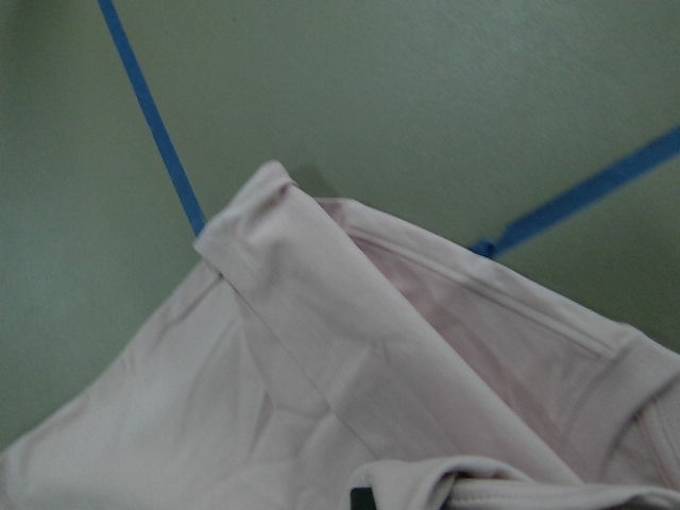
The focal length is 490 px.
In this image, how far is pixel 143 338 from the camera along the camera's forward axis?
0.28 m

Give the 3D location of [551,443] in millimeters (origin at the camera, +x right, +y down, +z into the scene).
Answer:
(81, 73, 189)

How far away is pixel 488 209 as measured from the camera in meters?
0.21

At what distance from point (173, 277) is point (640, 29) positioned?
25.6 cm

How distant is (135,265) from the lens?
11.35 inches

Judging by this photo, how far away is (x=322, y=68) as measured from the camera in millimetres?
257

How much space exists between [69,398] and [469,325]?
0.781 ft

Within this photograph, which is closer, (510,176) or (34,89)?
(510,176)

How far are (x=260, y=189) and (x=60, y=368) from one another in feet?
0.55

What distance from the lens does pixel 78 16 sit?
1.101ft

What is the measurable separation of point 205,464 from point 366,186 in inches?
6.42

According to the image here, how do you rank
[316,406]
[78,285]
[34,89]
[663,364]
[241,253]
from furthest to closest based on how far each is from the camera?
[34,89] → [78,285] → [241,253] → [316,406] → [663,364]

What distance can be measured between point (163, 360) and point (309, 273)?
0.10m

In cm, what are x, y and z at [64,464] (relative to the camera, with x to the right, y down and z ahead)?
(-15.9, 12.2, 28.2)

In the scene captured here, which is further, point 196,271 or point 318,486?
point 196,271

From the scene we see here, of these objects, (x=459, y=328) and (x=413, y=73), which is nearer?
(x=459, y=328)

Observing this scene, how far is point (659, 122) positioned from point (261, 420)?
0.724 feet

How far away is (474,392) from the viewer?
0.21 metres

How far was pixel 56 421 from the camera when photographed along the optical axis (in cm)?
29.0

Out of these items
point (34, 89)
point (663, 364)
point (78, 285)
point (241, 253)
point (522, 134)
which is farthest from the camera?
point (34, 89)

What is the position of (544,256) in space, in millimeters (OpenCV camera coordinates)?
(85, 1, 205)

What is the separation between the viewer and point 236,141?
0.27 meters

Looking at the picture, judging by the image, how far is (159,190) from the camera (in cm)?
28.9
